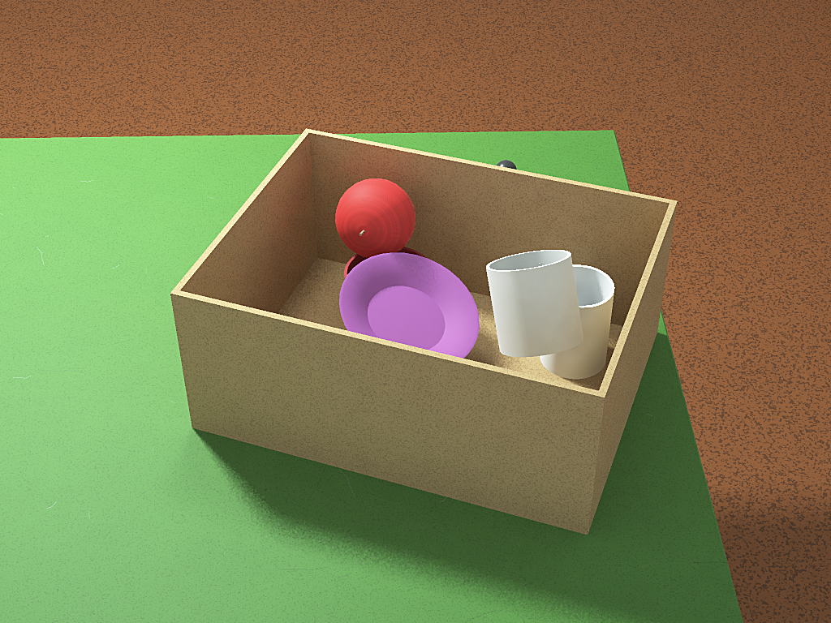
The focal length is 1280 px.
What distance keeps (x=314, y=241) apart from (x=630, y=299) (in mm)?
361

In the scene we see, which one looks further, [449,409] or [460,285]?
[460,285]

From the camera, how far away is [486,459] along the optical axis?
1138mm

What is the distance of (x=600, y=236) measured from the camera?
4.303 feet

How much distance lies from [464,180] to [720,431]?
980 mm

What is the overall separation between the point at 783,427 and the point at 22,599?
4.620 feet

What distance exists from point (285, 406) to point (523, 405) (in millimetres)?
239

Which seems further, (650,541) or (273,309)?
(273,309)

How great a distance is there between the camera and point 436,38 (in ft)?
10.507

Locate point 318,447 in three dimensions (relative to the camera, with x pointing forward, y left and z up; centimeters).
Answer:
(121.0, 9.2, -12.9)

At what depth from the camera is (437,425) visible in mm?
1134

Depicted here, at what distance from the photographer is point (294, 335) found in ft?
3.702

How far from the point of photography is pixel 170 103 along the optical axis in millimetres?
2962

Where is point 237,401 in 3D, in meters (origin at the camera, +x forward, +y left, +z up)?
(1.211, 0.169, -0.086)

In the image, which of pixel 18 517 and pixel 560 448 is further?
pixel 18 517

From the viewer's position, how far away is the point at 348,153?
4.465ft

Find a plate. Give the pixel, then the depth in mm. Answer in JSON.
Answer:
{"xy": [410, 303], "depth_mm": 1276}

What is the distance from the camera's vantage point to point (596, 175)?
160.3 cm
